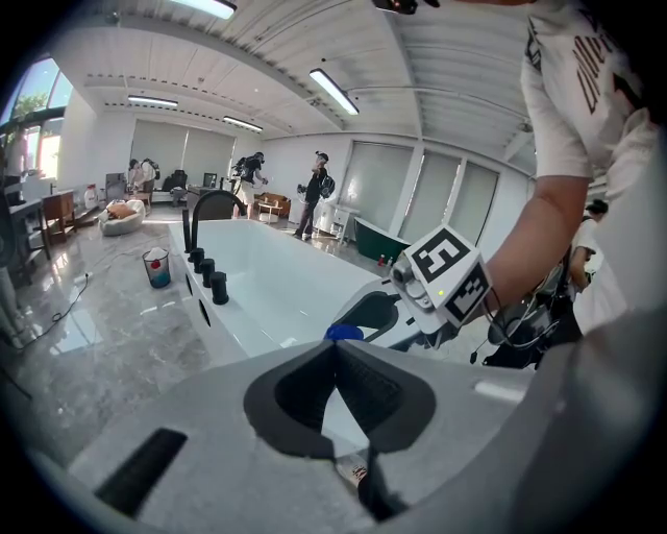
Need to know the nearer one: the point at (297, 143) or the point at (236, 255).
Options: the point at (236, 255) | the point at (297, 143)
the point at (236, 255)
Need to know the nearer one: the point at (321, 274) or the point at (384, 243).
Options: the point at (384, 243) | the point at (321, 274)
the point at (321, 274)
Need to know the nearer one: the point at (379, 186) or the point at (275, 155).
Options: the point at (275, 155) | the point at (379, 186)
the point at (379, 186)
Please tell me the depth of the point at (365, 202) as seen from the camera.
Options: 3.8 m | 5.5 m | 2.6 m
3.8 m
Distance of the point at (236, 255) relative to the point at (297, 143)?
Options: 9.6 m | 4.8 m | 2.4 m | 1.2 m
4.8 m
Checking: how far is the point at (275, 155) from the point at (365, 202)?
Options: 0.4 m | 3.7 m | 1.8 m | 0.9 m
3.7 m
